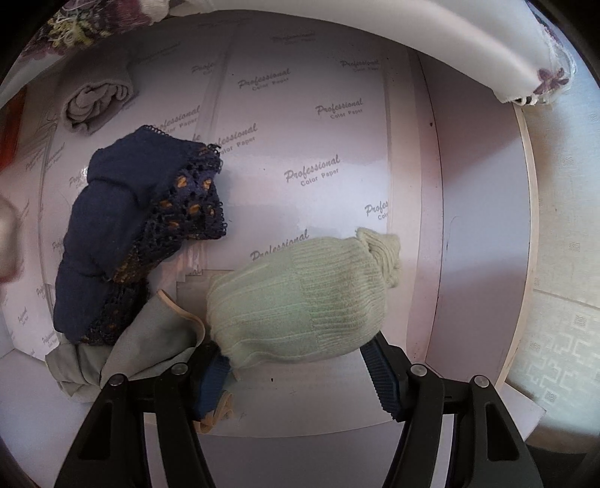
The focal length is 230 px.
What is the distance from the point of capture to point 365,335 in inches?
3.17

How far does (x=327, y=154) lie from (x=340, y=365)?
0.478 ft

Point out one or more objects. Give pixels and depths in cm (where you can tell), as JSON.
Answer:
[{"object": "green sock", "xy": [300, 304], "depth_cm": 8.0}, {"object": "grey cloth", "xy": [150, 338]}]

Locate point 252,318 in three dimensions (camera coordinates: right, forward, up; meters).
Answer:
(-0.017, 0.081, -0.022)

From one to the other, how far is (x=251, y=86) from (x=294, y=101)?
3.2 cm

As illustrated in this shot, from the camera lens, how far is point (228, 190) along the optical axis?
13.0cm

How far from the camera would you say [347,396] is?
0.500 ft

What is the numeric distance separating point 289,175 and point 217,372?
0.114 m

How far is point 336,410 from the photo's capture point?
0.152m

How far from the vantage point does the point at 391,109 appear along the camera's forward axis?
5.51 inches

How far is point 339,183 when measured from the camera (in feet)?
0.457

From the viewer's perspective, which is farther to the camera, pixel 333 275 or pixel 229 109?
pixel 229 109

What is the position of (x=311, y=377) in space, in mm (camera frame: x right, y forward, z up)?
(8, 148, -84)

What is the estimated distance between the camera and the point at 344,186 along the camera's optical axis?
0.140 metres

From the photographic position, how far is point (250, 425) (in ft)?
0.470

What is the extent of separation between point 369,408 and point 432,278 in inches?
4.70

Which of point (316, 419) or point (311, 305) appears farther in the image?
point (316, 419)
